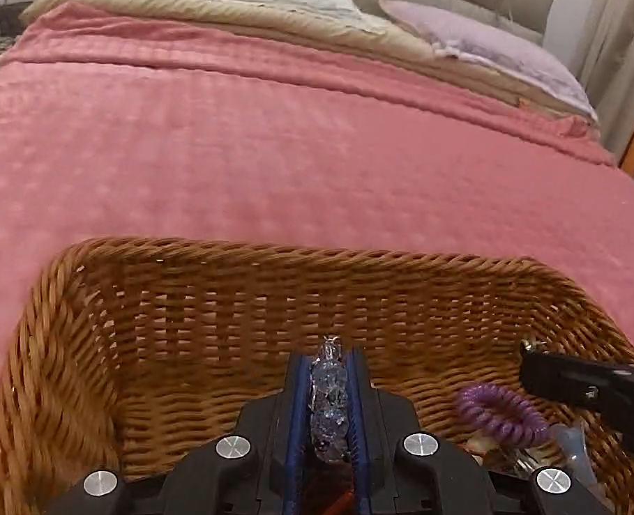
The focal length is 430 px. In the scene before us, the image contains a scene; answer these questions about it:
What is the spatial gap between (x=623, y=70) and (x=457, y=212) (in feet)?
6.438

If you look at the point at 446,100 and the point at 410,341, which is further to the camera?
the point at 446,100

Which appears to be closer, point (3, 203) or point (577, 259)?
point (3, 203)

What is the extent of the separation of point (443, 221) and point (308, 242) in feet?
0.517

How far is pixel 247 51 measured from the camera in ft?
2.634

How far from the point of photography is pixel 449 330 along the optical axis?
223 millimetres

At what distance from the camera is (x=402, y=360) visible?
0.705ft

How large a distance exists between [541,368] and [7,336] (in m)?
0.251

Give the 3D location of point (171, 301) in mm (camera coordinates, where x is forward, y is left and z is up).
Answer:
(173, 61, -18)

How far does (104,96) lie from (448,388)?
52.6 cm

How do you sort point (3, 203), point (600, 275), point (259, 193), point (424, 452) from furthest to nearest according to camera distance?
point (600, 275), point (259, 193), point (3, 203), point (424, 452)

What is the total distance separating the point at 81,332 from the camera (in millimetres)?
145

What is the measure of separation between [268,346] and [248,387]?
0.070ft

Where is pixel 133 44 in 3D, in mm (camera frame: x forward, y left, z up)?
(719, 364, 419)

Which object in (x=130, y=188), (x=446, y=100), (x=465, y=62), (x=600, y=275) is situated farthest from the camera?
(x=465, y=62)

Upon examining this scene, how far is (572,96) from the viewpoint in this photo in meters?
1.172

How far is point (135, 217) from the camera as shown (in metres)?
0.287

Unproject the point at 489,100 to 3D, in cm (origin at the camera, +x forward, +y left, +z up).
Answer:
(102.8, -45.9, 42.2)

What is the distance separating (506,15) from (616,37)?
0.678 meters

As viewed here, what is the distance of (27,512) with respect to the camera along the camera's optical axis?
0.074 metres

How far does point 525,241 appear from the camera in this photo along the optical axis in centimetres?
41.3

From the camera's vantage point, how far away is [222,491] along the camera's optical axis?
0.064m

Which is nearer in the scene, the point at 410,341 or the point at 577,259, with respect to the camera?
the point at 410,341
